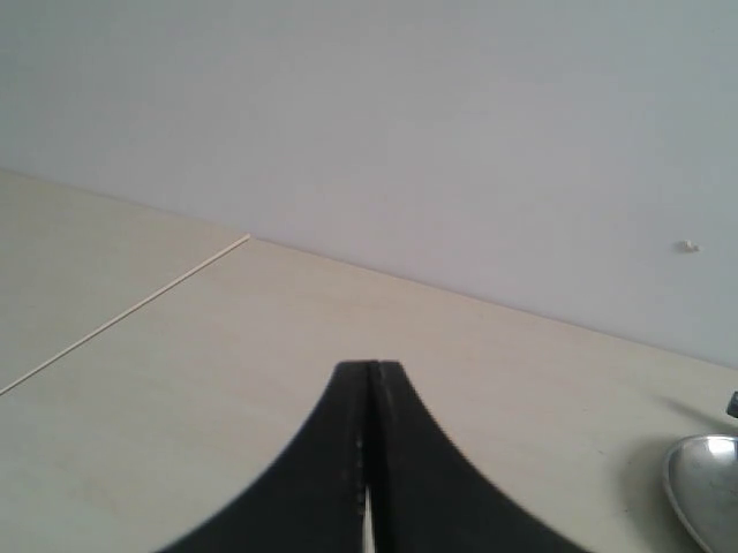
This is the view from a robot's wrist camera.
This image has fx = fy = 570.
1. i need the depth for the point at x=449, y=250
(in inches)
27.5
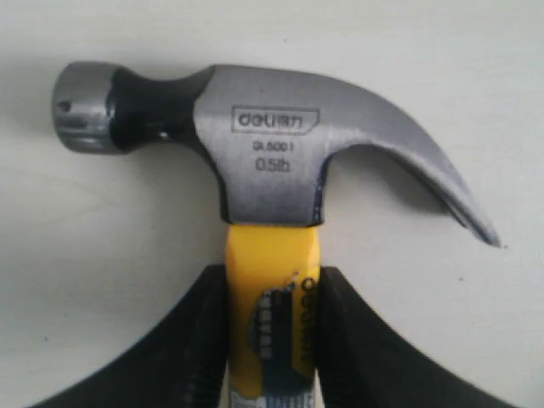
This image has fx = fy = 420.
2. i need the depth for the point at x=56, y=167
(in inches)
4.8
